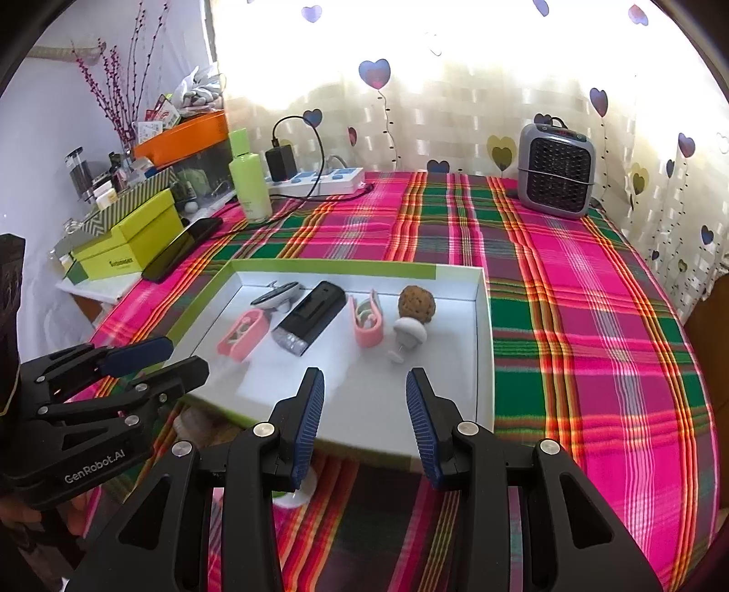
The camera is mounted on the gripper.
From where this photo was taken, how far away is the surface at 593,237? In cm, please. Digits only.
28.0
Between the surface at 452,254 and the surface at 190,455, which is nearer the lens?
surface at 190,455
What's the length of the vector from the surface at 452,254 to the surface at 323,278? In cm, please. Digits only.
13.5
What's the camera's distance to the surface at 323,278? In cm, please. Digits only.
24.4
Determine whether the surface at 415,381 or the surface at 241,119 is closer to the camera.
surface at 415,381
